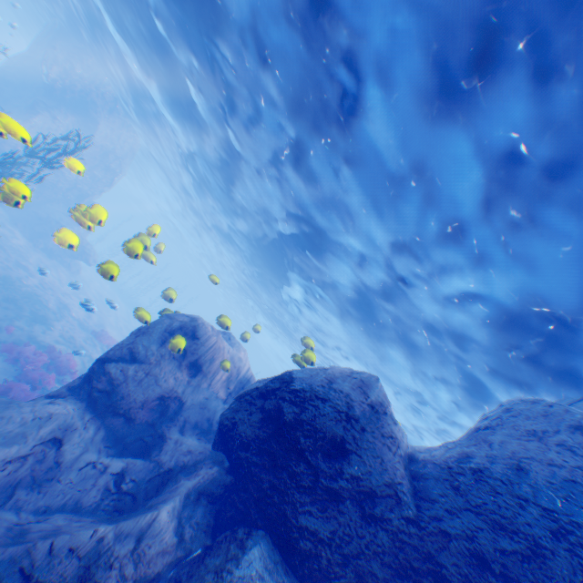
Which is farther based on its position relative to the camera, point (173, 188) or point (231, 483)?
point (173, 188)

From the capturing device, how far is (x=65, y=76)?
2208 cm

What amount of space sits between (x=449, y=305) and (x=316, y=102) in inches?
299

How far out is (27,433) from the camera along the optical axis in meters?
6.43

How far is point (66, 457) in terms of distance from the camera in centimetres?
666

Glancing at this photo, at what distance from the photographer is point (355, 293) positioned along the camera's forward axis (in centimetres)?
1430

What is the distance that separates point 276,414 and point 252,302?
106 ft

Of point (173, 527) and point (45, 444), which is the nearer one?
point (173, 527)

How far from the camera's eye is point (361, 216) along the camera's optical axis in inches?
404

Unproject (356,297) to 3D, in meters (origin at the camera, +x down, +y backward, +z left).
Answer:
(0.29, -14.48, -3.23)

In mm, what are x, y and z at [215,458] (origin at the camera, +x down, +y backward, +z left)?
(4034, -7035, 1836)

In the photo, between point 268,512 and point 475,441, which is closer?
point 268,512

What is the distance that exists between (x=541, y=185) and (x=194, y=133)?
1711cm

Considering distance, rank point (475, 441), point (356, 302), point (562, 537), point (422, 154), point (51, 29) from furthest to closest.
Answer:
point (51, 29)
point (356, 302)
point (422, 154)
point (475, 441)
point (562, 537)

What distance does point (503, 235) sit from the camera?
6.78m

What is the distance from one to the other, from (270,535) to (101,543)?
2836 mm

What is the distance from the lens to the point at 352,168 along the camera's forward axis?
909cm

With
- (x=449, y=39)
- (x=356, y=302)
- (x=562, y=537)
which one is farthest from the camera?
(x=356, y=302)

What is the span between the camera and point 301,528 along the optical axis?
5062 millimetres

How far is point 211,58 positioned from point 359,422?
13.4 metres

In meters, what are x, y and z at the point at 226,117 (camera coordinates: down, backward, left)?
(-7.80, -13.10, 2.93)

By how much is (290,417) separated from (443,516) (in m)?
3.10

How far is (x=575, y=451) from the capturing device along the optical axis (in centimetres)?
540
